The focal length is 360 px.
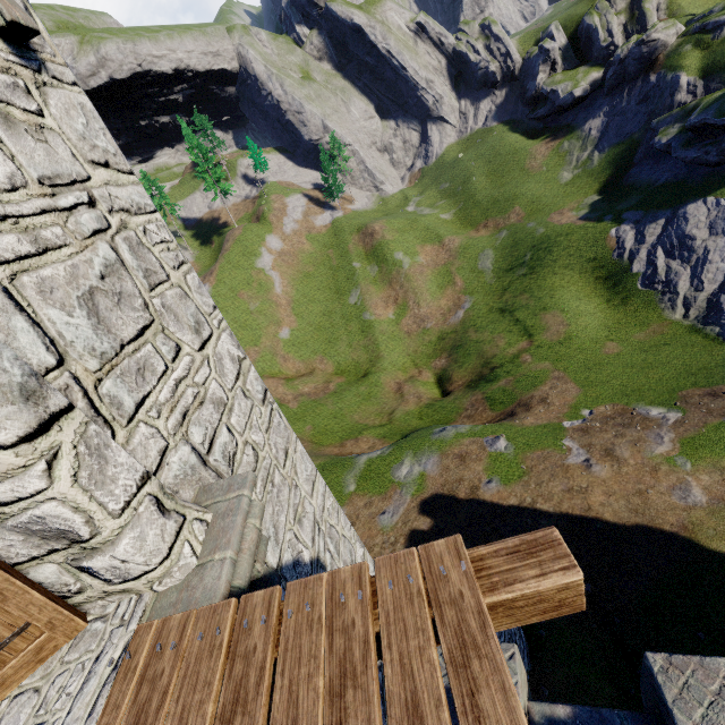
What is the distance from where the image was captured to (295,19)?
72625mm

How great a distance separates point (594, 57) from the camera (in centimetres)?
5500

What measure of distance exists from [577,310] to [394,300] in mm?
22773

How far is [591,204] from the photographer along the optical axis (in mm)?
45469

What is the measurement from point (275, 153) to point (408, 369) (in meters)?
56.9

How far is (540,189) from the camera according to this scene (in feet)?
172

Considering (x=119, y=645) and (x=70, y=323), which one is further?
(x=70, y=323)

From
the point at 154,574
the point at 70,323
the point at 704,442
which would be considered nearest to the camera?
the point at 154,574

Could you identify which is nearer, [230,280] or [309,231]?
[230,280]

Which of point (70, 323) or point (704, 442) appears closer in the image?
point (70, 323)

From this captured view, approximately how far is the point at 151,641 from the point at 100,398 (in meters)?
1.60

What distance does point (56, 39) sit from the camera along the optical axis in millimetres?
57562

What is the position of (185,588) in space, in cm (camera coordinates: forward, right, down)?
(241, -118, 150)

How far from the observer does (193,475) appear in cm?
325

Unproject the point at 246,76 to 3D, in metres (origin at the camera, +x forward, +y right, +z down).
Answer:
(70.25, -22.50, -55.43)

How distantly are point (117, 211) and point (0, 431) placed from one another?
2.54m

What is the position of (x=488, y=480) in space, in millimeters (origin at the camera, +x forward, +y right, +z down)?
(22906, 7981, 7480)

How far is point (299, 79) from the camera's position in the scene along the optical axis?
68.8 meters

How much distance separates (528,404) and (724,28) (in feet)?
164

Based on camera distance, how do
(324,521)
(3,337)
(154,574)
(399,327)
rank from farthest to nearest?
(399,327)
(324,521)
(154,574)
(3,337)

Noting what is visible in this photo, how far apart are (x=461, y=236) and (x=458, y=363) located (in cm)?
2360

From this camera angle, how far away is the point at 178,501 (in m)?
2.69

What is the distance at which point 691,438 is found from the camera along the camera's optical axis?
68.0 feet
